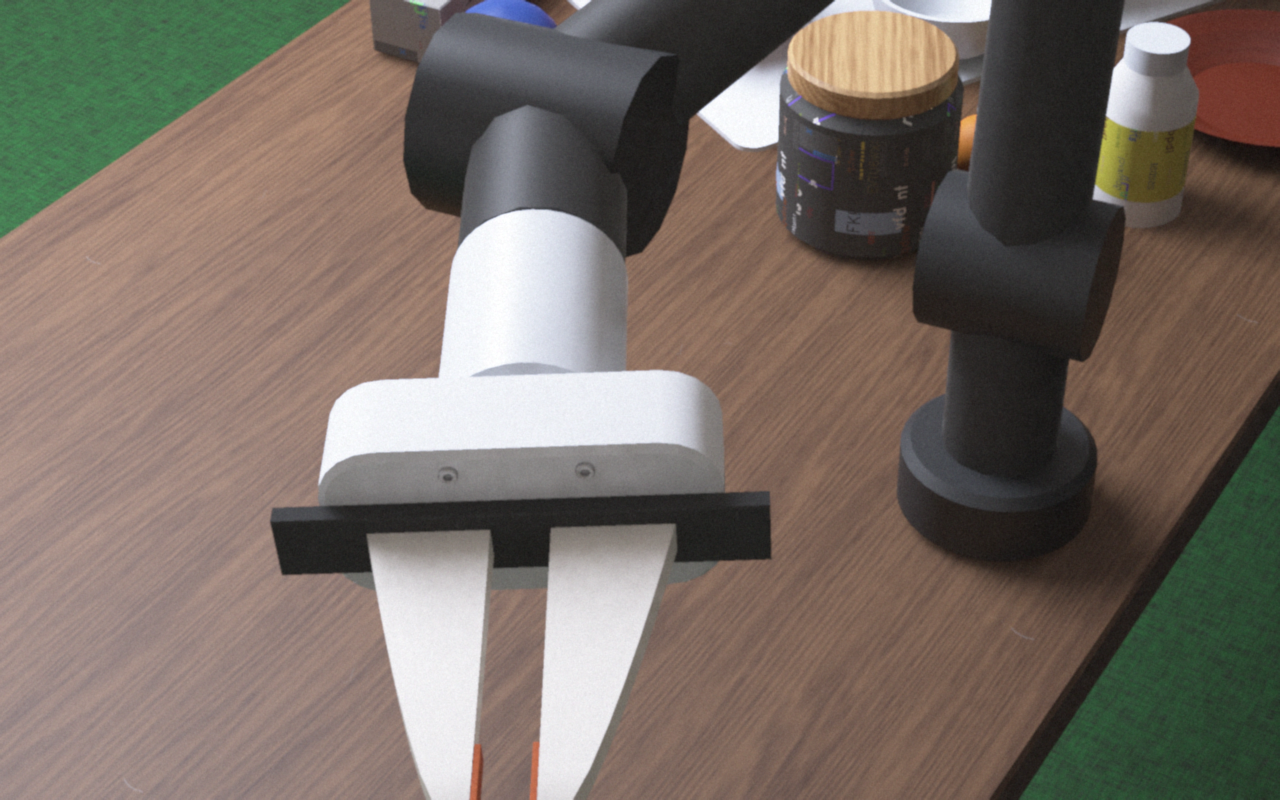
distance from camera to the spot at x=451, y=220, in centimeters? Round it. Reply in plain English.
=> Its depth is about 118 centimeters.
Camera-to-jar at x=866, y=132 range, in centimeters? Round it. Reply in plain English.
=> I'd say 109 centimeters.
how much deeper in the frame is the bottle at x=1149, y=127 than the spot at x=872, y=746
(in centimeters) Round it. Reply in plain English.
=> 24 centimeters farther.
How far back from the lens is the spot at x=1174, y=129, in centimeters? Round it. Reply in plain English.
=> 113 centimeters from the camera.
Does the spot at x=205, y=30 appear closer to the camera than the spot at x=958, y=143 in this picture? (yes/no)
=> no
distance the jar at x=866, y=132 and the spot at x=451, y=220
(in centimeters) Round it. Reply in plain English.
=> Somewhere around 22 centimeters.
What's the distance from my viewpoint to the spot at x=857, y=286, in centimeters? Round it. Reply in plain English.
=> 113 centimeters.
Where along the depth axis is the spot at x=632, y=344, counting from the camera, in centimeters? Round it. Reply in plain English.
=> Close to 109 centimeters.
